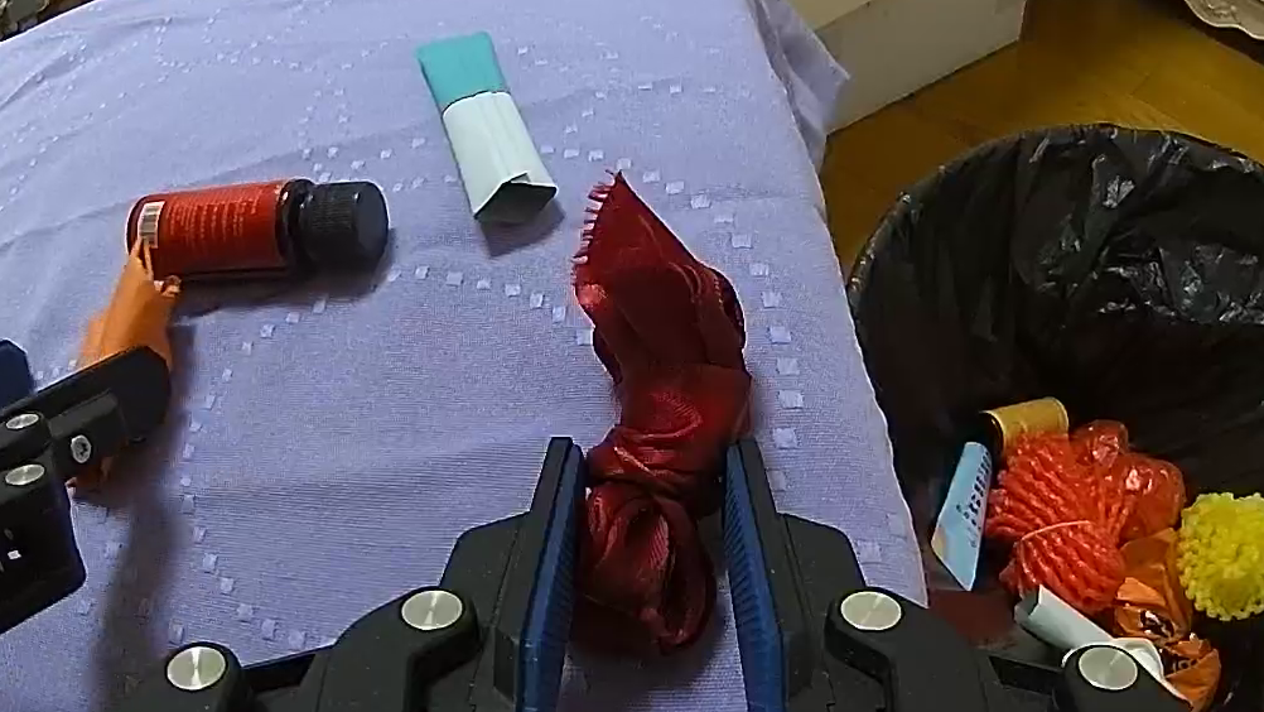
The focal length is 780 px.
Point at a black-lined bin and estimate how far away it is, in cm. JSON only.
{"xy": [1221, 267], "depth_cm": 27.8}
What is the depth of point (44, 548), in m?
0.082
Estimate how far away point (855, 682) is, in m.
0.071
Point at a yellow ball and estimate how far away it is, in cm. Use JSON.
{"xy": [1238, 553], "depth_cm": 21.4}
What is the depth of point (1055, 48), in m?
1.288
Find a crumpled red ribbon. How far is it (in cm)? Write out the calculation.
Position in the image: (661, 367)
Opposite edges: (660, 219), (665, 652)
Apparent span = √((665 - 660)² + (652 - 219)²) = 433 px
True span ≈ 6.8 cm
Depth = focal length · true span / apparent span = 780 · 6.8 / 433 = 12.2 cm
